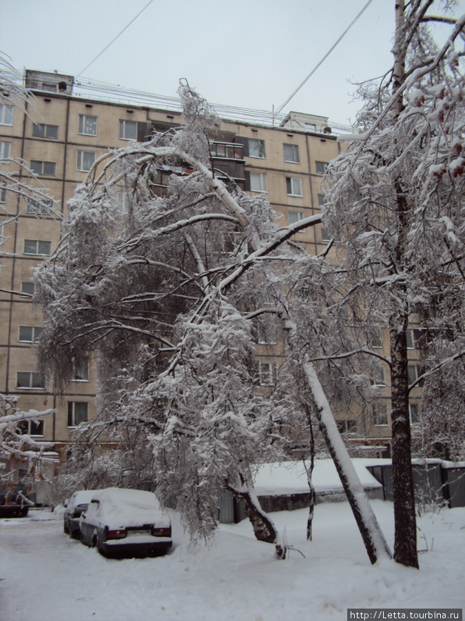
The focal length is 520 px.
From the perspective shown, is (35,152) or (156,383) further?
(35,152)

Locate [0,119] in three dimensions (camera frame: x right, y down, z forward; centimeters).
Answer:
(-1370, -1128, 3042)

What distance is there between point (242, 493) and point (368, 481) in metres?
6.15

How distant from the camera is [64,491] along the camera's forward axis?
1588cm

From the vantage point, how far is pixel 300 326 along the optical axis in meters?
8.39

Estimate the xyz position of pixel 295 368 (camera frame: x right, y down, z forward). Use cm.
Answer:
(102, 95, 841)

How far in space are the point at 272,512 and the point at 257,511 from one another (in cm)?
446

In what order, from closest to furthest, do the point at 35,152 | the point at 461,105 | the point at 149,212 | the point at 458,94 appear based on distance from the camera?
1. the point at 458,94
2. the point at 461,105
3. the point at 149,212
4. the point at 35,152

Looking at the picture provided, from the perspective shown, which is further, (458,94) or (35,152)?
(35,152)

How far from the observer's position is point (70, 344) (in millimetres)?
11906

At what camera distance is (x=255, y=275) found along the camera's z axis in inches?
383

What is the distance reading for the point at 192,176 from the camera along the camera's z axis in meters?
13.2

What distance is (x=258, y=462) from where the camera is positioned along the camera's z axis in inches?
392

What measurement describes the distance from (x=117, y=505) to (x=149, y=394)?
3.80 metres

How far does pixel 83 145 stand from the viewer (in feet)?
102

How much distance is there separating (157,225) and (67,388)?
15.1 feet

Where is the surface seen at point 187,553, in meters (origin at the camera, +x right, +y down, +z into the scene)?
(-0.85, 4.62, 9.80)

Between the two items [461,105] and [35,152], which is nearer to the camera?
[461,105]

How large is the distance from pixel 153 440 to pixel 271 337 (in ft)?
15.0

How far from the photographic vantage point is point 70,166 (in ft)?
101

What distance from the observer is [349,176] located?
646cm

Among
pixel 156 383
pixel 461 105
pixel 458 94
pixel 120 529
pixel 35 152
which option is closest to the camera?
pixel 458 94

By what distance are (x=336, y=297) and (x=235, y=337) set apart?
414 cm
